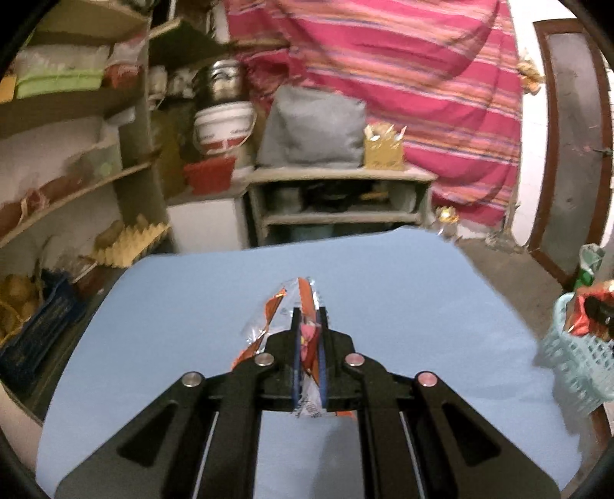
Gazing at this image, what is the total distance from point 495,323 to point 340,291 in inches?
9.79

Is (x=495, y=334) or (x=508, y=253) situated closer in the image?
(x=495, y=334)

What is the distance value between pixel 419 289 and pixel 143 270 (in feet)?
1.79

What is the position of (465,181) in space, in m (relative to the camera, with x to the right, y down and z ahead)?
(1.003, -0.451, 1.207)

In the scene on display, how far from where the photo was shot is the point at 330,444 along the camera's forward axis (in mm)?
161

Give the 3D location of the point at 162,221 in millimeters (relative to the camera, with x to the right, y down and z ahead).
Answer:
(-591, -127, 824)

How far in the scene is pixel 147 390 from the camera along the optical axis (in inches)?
7.83

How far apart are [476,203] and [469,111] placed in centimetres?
62.1

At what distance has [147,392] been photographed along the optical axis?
0.649 ft

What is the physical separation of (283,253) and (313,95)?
771mm

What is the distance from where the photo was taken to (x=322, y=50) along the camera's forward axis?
89.1 cm

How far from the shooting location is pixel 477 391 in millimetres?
175

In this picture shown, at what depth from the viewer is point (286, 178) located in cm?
88.9

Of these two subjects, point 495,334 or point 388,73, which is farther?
point 388,73

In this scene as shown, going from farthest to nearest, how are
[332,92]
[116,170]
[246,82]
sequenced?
1. [332,92]
2. [246,82]
3. [116,170]

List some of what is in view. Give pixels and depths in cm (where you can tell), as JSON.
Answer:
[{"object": "basket", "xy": [576, 364]}, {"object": "red wrapper", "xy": [579, 314]}, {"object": "blue table", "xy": [403, 291], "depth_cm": 33.7}, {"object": "striped pink curtain", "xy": [403, 77], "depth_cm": 93.2}]

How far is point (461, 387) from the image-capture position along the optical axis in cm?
18.6

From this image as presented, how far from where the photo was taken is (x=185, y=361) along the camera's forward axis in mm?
245
